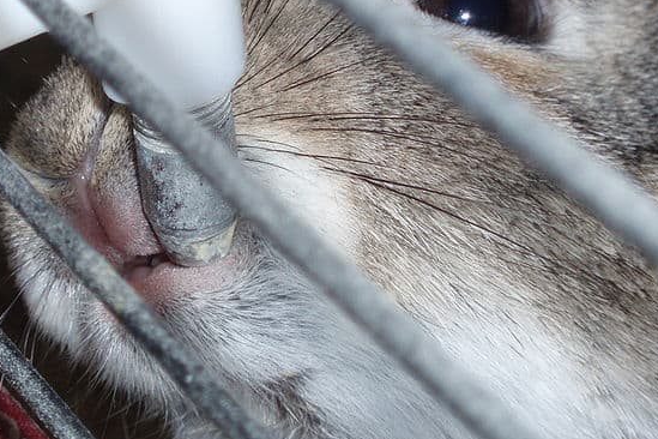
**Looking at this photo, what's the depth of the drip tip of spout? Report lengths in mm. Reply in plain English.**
Maybe 221 millimeters.

